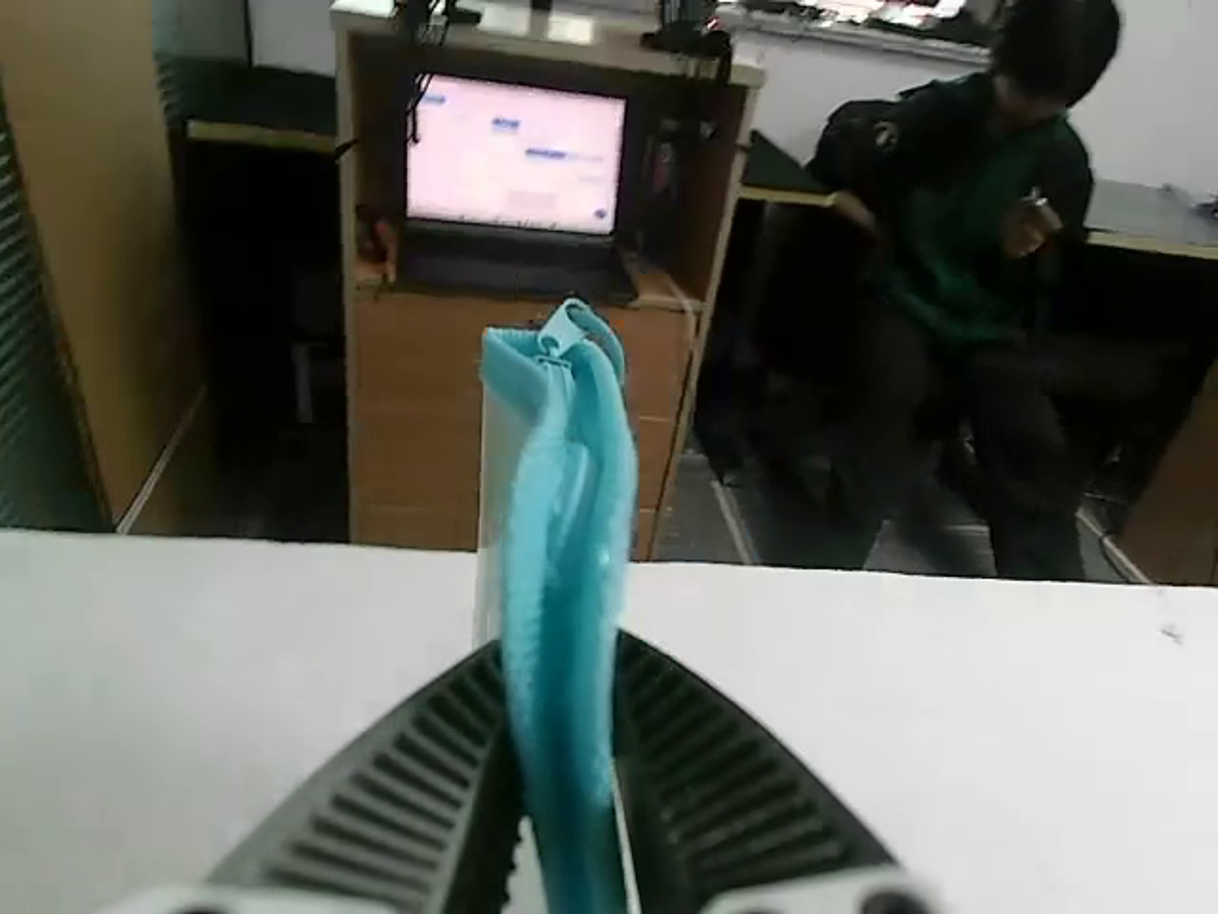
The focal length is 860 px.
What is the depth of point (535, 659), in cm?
11.4
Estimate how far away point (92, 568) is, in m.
0.415
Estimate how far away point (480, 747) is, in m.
0.100
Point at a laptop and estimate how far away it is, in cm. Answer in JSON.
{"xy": [514, 166], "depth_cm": 129.1}
